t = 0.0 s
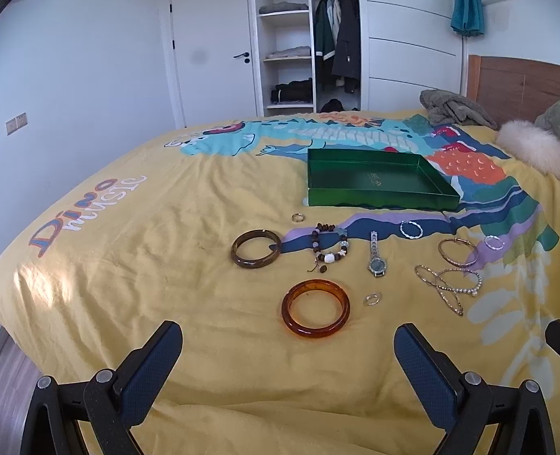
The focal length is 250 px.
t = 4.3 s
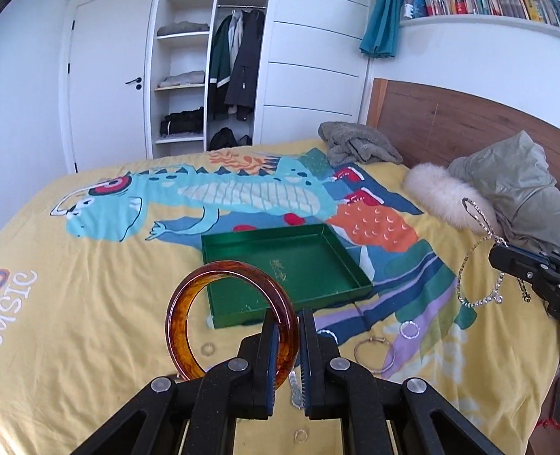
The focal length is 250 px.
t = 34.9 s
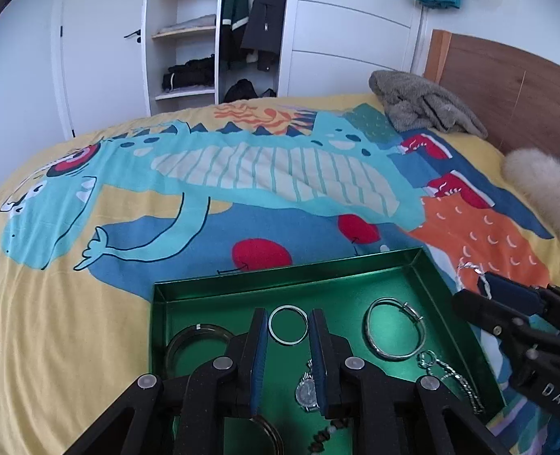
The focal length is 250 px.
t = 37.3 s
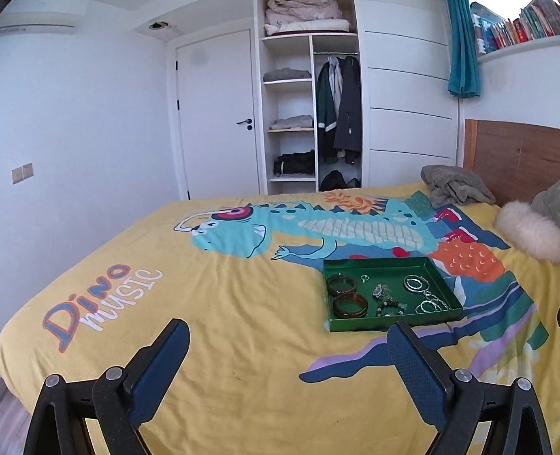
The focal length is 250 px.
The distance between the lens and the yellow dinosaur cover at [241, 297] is 55.6 centimetres.
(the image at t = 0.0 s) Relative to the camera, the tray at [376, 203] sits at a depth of 42.1 centimetres.
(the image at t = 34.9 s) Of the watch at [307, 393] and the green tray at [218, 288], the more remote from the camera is the green tray.
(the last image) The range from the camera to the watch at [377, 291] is 53.0 centimetres.
